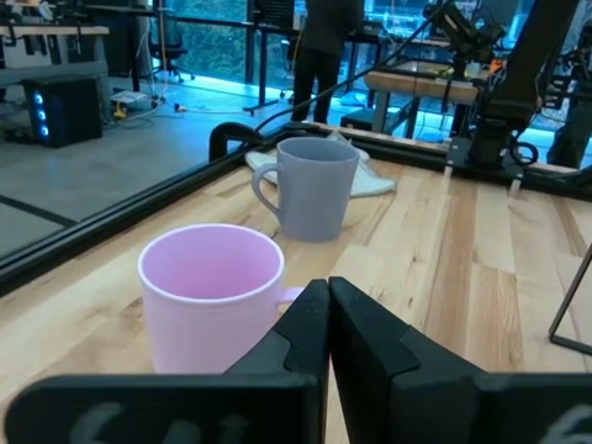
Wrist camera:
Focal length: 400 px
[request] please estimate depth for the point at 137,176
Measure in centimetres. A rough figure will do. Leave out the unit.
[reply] 261
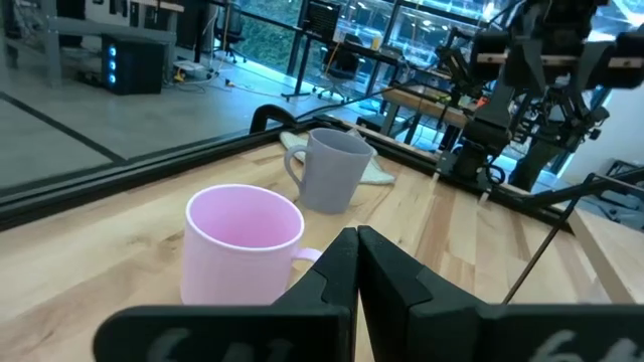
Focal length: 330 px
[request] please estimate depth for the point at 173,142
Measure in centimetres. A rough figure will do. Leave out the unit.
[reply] 236
